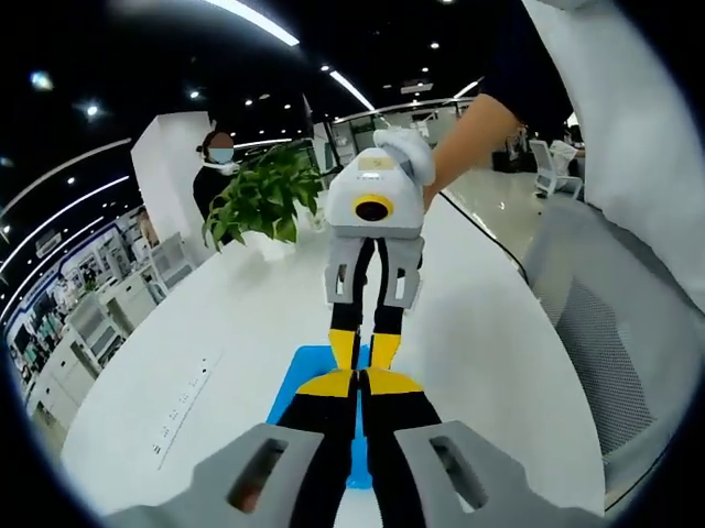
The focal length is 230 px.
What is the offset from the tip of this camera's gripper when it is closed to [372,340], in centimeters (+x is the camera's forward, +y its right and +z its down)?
(5.3, 0.8, -0.1)

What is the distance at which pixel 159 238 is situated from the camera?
2.518m

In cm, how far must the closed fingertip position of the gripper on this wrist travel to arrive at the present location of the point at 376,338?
5.4

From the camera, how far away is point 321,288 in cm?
50.3

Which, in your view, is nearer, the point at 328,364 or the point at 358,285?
the point at 358,285

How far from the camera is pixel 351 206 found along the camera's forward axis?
0.520ft

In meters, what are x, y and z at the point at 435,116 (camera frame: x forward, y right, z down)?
(4.830, 2.001, -3.802)

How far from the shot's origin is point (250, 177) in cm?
61.0

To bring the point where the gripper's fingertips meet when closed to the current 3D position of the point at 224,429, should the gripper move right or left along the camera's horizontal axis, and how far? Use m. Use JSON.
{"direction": "left", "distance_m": 0.191}

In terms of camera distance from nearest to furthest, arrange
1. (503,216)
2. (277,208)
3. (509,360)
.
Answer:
(509,360)
(277,208)
(503,216)

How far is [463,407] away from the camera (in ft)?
0.659

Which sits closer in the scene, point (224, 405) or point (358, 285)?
point (358, 285)

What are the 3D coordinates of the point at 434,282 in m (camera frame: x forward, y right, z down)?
(0.417, 0.144, 0.033)

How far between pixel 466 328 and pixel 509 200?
3.644 m

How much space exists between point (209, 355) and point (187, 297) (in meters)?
0.430

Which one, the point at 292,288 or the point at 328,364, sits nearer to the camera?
the point at 328,364

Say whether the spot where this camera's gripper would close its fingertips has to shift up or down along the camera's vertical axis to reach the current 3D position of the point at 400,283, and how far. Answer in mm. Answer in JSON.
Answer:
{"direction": "up", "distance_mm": 43}

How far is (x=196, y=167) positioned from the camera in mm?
2501

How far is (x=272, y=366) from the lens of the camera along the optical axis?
32.8cm

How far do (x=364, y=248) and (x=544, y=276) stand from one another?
1.142ft

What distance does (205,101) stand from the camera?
245.0cm

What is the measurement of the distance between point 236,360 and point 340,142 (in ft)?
19.156

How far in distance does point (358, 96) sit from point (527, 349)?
5.723 m

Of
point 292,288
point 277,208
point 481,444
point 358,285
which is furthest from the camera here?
point 277,208

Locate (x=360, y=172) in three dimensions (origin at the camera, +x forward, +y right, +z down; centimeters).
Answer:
(14.5, 0.2, -6.1)

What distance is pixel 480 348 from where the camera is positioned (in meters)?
0.262

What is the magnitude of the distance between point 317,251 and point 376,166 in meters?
0.564
